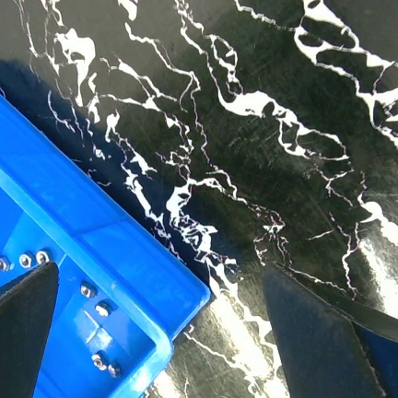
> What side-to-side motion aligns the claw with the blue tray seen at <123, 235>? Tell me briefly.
It comes to 25 millimeters left.
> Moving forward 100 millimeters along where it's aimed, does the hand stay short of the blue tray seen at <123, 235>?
Nope.
